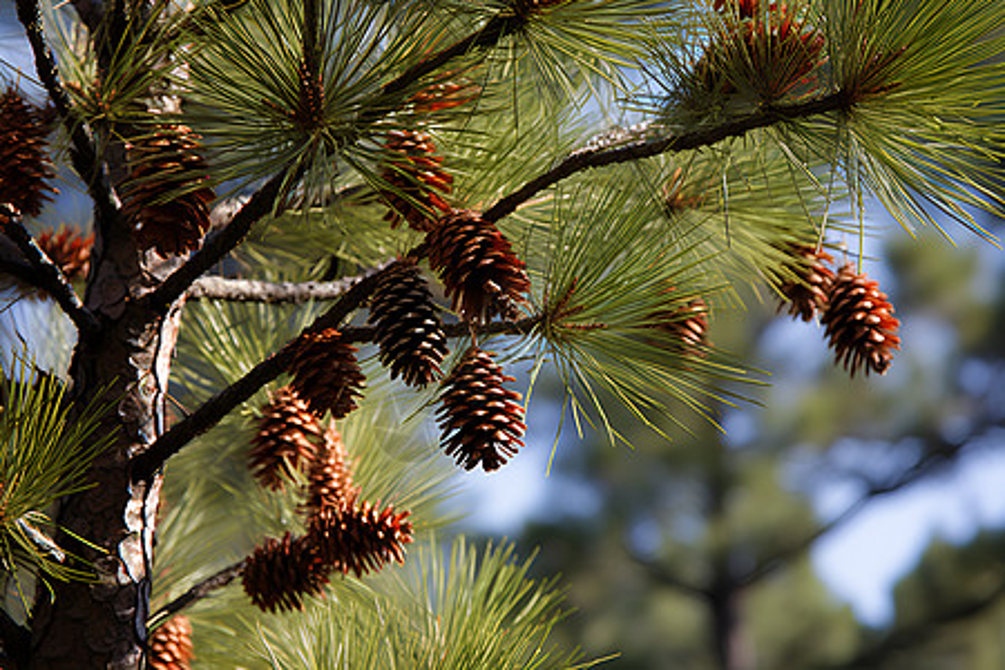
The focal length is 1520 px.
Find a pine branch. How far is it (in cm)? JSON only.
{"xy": [662, 146], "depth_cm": 87.4}
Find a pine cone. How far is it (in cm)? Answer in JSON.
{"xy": [168, 190], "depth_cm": 89.3}
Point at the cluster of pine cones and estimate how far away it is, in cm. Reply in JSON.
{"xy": [843, 309], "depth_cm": 98.8}
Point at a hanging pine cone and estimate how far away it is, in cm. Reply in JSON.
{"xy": [407, 324], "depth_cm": 84.4}
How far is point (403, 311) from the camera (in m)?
0.848
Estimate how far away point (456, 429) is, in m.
0.848
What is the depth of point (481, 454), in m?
0.833
